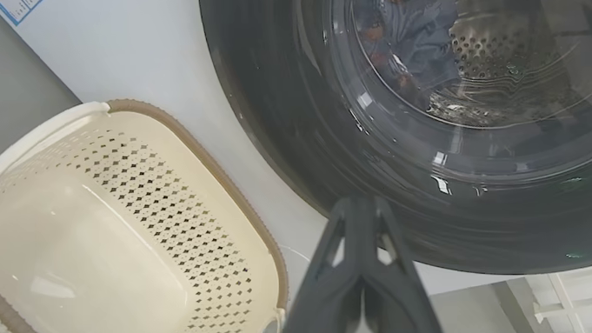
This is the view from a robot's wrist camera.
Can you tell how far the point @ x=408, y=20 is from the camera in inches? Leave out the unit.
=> 16.1
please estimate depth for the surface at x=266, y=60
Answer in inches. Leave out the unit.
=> 14.1
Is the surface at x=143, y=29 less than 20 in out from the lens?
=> yep
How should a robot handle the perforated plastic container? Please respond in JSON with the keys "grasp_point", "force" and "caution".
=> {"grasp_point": "the rim or the handle", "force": "gentle but firm", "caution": "Avoid squeezing the thin perforated walls, and keep the container level while lifting."}
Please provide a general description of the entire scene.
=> The photograph shows a white front-loading washing machine with a dark-rimmed round door, through which fabric and a perforated metal drum are visible. A cream-coloured plastic basket with a brown rim stands next to it, and a dark gripper extends into view from the bottom edge.
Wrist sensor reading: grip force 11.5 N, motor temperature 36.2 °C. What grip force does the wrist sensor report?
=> The wrist sensor reports a grip force of 11.5 N.
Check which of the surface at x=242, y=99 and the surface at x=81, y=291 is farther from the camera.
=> surface at x=81, y=291
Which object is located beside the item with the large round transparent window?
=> A cream-coloured perforated basket
